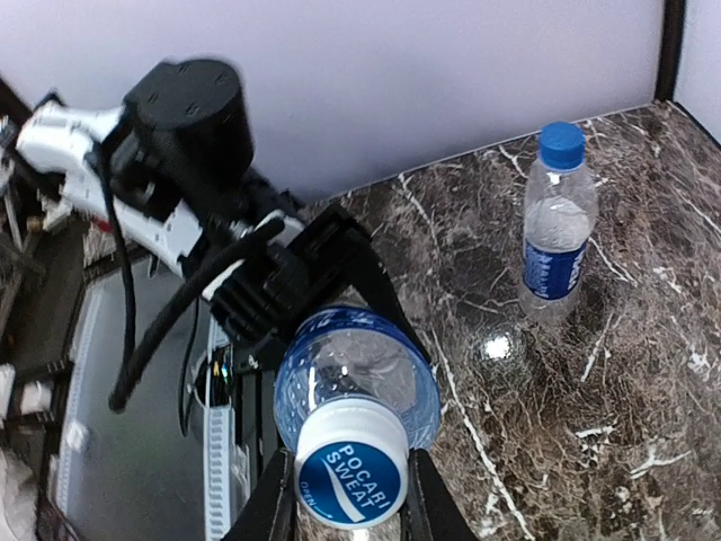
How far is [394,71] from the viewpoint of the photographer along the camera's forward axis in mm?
484

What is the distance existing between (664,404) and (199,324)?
0.607 metres

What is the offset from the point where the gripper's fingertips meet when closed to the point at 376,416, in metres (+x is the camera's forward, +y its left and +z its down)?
(-0.002, -0.006, -0.016)

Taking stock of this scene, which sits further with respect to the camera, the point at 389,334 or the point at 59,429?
the point at 59,429

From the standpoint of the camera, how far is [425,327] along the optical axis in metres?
0.427

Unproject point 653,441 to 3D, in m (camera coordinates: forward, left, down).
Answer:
(0.266, -0.293, 0.163)

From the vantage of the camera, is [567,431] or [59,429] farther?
[59,429]

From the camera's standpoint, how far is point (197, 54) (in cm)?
43.3

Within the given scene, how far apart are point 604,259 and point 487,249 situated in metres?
0.147

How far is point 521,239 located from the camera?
440 mm

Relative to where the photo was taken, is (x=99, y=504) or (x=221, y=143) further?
(x=99, y=504)

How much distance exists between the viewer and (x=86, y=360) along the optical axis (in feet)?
2.009

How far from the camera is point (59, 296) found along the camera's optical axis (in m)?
2.296

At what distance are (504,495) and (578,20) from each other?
61.9 cm

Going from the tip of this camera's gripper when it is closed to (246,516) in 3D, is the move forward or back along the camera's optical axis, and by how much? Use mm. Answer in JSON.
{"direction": "back", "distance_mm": 32}

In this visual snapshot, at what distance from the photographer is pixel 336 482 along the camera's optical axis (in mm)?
83

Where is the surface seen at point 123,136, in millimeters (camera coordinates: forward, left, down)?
(242, 169, -100)

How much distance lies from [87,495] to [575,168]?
2.449 feet

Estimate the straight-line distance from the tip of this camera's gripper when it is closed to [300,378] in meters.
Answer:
0.043

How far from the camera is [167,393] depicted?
0.502 m

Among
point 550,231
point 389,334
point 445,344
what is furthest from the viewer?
point 445,344

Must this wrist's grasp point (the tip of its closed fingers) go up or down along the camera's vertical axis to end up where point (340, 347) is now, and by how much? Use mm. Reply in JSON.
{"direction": "up", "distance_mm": 26}

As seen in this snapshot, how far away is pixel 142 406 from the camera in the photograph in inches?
19.89

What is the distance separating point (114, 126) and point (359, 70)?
34.5 cm

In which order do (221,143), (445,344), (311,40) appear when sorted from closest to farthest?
(221,143)
(445,344)
(311,40)

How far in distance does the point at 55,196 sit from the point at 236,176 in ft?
1.056

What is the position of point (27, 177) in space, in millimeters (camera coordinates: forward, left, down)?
(323, 366, -106)
